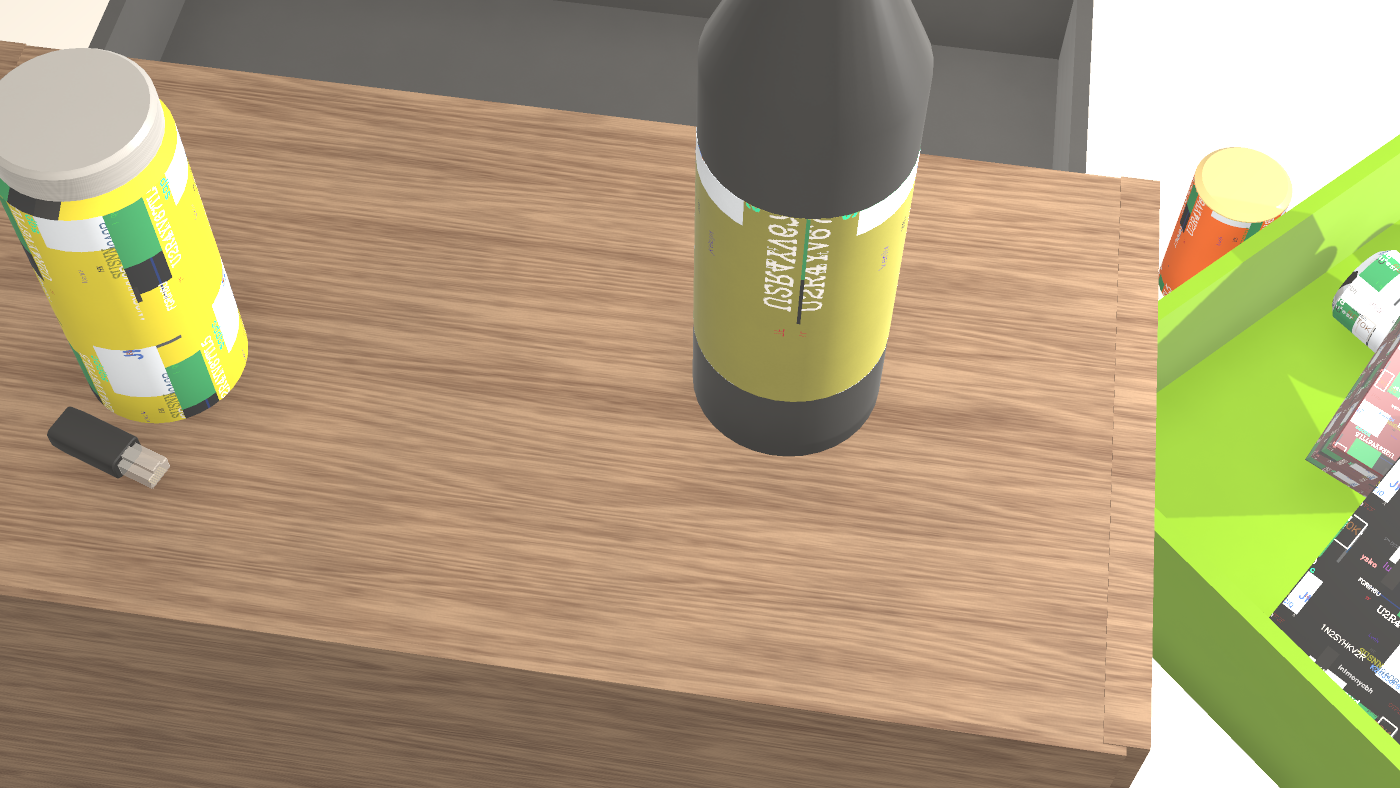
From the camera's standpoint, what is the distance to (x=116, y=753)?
0.82 m

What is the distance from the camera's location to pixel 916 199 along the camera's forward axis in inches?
31.55

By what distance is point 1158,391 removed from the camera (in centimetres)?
130.2

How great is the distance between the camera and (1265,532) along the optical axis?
1.24 metres

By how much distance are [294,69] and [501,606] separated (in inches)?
15.16

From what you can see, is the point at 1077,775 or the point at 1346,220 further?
the point at 1346,220

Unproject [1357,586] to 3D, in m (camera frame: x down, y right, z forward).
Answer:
(0.120, 0.409, 1.148)

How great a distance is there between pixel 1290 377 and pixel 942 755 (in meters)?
0.72

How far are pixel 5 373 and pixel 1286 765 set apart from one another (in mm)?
778

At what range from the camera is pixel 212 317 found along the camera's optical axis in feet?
2.30

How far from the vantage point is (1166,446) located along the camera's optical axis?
127.7cm

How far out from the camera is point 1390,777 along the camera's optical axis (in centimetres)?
103.8

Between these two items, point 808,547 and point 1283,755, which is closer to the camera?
point 808,547

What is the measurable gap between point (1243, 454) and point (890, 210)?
0.73 meters

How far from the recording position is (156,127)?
2.047 ft

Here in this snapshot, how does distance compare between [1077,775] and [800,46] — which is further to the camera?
[1077,775]

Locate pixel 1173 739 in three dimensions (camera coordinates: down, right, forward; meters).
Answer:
(0.217, 0.298, 1.163)

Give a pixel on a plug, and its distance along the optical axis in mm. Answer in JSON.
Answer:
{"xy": [106, 447], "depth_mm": 715}
